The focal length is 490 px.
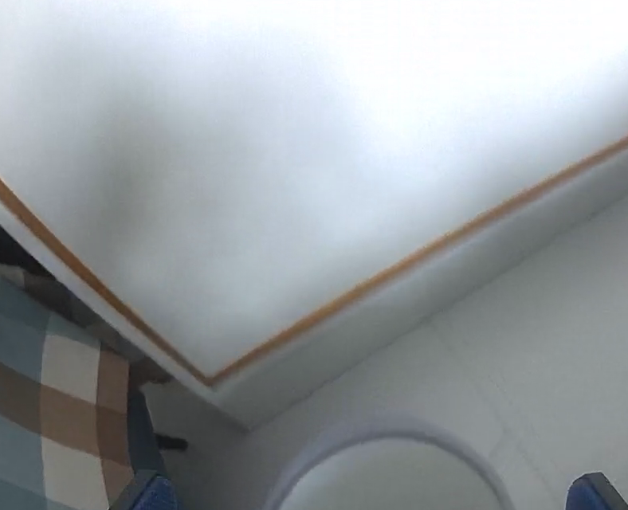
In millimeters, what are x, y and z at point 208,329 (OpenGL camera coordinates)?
(-118, -80, -532)

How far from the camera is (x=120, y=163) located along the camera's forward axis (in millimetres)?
383

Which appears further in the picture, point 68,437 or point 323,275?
point 323,275

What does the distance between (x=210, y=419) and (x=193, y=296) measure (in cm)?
29.4

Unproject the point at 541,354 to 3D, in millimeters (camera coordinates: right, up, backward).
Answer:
(283, -118, -556)

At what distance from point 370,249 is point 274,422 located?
0.288 m

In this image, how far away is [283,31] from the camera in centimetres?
36.5

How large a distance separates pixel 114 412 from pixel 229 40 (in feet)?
1.167

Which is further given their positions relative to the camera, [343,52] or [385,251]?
[385,251]

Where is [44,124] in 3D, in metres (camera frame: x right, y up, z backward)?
(-0.211, 0.109, -0.334)

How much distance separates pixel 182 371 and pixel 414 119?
1.233ft

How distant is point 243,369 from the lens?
1.906 feet

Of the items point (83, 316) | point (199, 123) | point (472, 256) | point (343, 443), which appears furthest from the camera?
point (472, 256)

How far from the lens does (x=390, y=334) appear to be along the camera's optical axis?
64.3 centimetres

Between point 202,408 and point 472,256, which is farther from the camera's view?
point 202,408

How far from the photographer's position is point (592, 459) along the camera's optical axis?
17.48 inches

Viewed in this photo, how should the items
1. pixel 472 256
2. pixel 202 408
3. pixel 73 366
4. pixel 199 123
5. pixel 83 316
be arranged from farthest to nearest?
pixel 202 408, pixel 472 256, pixel 83 316, pixel 73 366, pixel 199 123

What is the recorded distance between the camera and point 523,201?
577 millimetres

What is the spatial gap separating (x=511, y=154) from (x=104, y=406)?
0.514m

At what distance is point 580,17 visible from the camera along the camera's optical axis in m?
0.430

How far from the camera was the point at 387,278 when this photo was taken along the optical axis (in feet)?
1.897

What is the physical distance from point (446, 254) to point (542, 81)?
238mm

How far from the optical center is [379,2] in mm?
372
